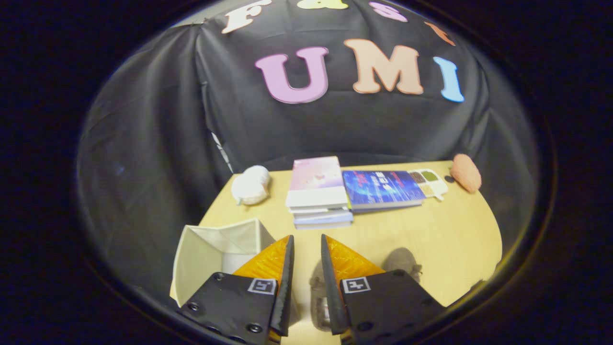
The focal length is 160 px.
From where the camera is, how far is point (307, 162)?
0.604 meters

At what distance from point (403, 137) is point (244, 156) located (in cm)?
90.9

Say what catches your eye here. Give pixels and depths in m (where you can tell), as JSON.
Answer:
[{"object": "small grey shoe", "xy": [317, 293]}, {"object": "wooden table", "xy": [455, 239]}, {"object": "cream fabric storage box", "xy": [211, 252], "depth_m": 0.332}, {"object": "white plush toy", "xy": [250, 184], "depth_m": 0.529}, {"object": "blue book", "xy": [381, 189], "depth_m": 0.473}, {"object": "orange plush", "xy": [466, 172]}]

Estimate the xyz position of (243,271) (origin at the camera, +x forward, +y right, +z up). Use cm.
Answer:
(7.5, -4.3, -6.7)

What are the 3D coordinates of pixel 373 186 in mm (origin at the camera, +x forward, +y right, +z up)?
(487, 203, -29)

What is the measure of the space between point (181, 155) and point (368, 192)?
2.617 ft

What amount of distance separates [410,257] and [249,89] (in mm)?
959

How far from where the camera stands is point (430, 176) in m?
0.553

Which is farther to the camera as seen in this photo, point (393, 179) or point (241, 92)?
point (241, 92)

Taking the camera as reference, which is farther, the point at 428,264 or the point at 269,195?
the point at 269,195

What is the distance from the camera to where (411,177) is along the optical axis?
53.0 cm

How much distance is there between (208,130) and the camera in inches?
27.27

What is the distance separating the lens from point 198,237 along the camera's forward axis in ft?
1.021

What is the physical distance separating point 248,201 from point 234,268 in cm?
28.3

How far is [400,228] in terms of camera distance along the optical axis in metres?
0.399

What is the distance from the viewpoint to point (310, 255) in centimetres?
37.5

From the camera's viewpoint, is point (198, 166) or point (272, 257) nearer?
point (272, 257)

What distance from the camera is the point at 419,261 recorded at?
290mm
